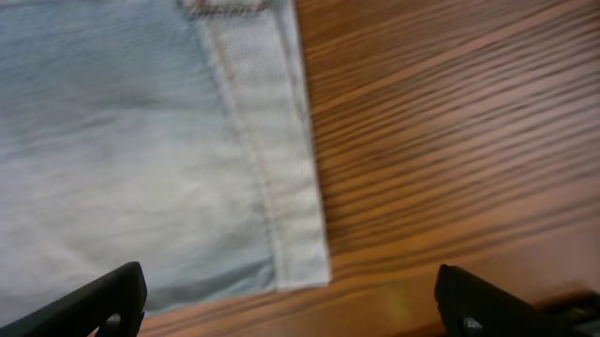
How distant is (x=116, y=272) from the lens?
82mm

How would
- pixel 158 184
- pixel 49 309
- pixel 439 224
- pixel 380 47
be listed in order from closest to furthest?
1. pixel 49 309
2. pixel 380 47
3. pixel 158 184
4. pixel 439 224

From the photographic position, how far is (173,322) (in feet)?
0.763

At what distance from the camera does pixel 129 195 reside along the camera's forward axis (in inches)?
6.92

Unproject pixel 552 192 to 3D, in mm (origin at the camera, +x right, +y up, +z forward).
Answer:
(157, -15, 185)

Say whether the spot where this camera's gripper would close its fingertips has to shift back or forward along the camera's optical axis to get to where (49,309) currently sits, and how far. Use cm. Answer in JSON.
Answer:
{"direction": "back", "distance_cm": 3.2}

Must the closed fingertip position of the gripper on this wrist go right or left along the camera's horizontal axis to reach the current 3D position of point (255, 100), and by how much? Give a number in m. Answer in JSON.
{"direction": "left", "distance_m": 0.021}

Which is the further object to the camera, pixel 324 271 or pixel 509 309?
pixel 324 271

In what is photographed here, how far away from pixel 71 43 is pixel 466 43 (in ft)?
0.595

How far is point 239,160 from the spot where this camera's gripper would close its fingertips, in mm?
88

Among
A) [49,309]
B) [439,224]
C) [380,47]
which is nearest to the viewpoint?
[49,309]

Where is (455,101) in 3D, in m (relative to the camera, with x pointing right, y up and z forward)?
(0.081, 0.034, 0.155)

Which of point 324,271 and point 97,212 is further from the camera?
point 324,271

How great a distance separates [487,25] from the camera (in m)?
0.138

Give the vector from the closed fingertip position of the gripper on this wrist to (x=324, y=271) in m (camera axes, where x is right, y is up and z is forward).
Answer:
(0.019, -0.037, 0.116)

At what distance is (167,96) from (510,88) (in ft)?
0.565

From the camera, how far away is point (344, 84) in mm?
149

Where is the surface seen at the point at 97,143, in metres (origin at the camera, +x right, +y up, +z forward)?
(-0.105, 0.013, 0.160)

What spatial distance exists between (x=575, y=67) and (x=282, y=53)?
0.474 feet

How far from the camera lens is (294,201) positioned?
0.182 m

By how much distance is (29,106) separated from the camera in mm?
149

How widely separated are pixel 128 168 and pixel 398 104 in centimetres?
14.9

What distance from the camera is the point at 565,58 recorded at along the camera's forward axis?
0.481 feet

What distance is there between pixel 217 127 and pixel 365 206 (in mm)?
98

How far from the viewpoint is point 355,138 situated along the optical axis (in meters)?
0.164
